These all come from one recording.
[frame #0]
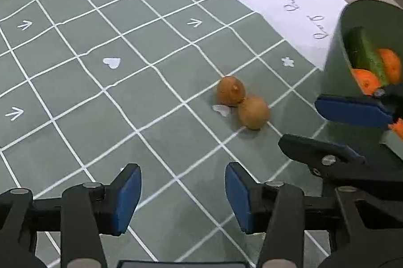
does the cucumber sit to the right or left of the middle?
Right
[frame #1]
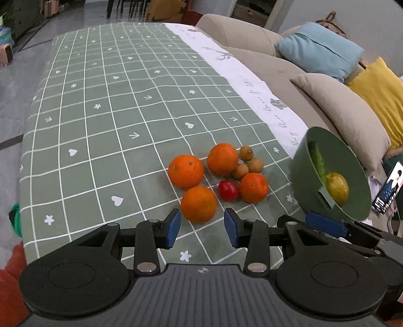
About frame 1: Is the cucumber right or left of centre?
Right
